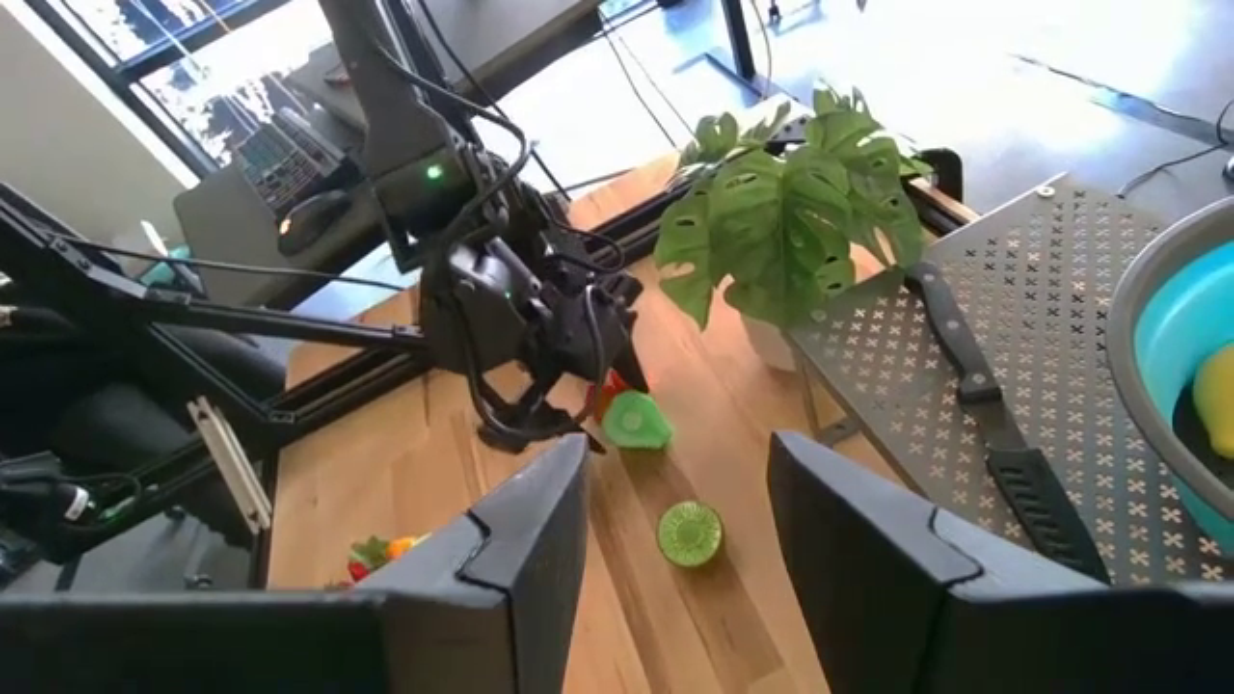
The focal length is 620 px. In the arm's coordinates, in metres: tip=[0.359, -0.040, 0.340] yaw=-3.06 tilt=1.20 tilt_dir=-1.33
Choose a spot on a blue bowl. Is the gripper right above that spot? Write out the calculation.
Blue bowl: pixel (1171, 309)
Going straight down, the gripper lands: below the image
Offset right in the image ≈ 0.174 m
Offset up in the image ≈ 0.134 m
Image right, in the arm's axes = (cos(yaw), sin(yaw)) = (cos(-3.06), sin(-3.06)) = (-0.997, -0.082)
Image up, in the arm's axes = (-sin(yaw), cos(yaw)) = (0.082, -0.997)
Move = offset right * image right + offset up * image up = 0.174 * (-0.997, -0.082) + 0.134 * (0.082, -0.997) = (-0.162, -0.148) m
New position = tip + move = (0.359, -0.040) + (-0.162, -0.148) = (0.197, -0.188) m
Distance to move = sqrt((-0.162)^2 + (-0.148)^2) = 0.219 m
Lined up (within 0.02 m)? 0.219 >= 0.02, so no
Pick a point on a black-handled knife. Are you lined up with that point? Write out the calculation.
Black-handled knife: pixel (1017, 463)
Going straight down, the gripper lands: below the image
Offset right in the image ≈ 0.103 m
Offset up in the image ≈ 0.108 m
Image right, in the arm's axes = (cos(yaw), sin(yaw)) = (cos(-3.06), sin(-3.06)) = (-0.997, -0.082)
Image up, in the arm's axes = (-sin(yaw), cos(yaw)) = (0.082, -0.997)
Move = offset right * image right + offset up * image up = 0.103 * (-0.997, -0.082) + 0.108 * (0.082, -0.997) = (-0.094, -0.116) m
New position = tip + move = (0.359, -0.040) + (-0.094, -0.116) = (0.265, -0.156) m
Distance to move = sqrt((-0.094)^2 + (-0.116)^2) = 0.149 m
Lined up (within 0.02 m)? 0.149 >= 0.02, so no
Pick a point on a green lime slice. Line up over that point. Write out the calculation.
Green lime slice: pixel (691, 529)
Going straight down, the gripper lands: below the image
Offset right in the image ≈ -0.086 m
Offset up in the image ≈ 0.166 m
Image right, in the arm's axes = (cos(yaw), sin(yaw)) = (cos(-3.06), sin(-3.06)) = (-0.997, -0.082)
Image up, in the arm's axes = (-sin(yaw), cos(yaw)) = (0.082, -0.997)
Move = offset right * image right + offset up * image up = -0.086 * (-0.997, -0.082) + 0.166 * (0.082, -0.997) = (0.099, -0.158) m
New position = tip + move = (0.359, -0.040) + (0.099, -0.158) = (0.458, -0.198) m
Distance to move = sqrt(0.099^2 + (-0.158)^2) = 0.186 m
Lined up before the move (within 0.02 m)? 0.186 >= 0.02, so no
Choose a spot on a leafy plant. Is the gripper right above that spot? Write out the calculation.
Leafy plant: pixel (768, 218)
Going straight down, the gripper lands: below the image
Offset right in the image ≈ 0.025 m
Offset up in the image ≈ 0.263 m
Image right, in the arm's axes = (cos(yaw), sin(yaw)) = (cos(-3.06), sin(-3.06)) = (-0.997, -0.082)
Image up, in the arm's axes = (-sin(yaw), cos(yaw)) = (0.082, -0.997)
Move = offset right * image right + offset up * image up = 0.025 * (-0.997, -0.082) + 0.263 * (0.082, -0.997) = (-0.003, -0.264) m
New position = tip + move = (0.359, -0.040) + (-0.003, -0.264) = (0.356, -0.304) m
Distance to move = sqrt((-0.003)^2 + (-0.264)^2) = 0.264 m
Lined up (within 0.02 m)? 0.264 >= 0.02, so no
